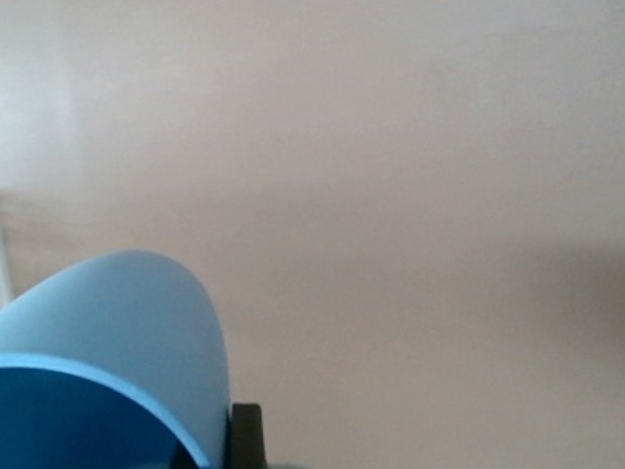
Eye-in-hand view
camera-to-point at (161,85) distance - 60.6 centimetres
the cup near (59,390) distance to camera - 19.8 centimetres
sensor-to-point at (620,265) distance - 39.0 centimetres
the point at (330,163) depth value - 50.5 centimetres
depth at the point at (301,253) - 54.5 centimetres
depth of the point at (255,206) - 56.6 centimetres
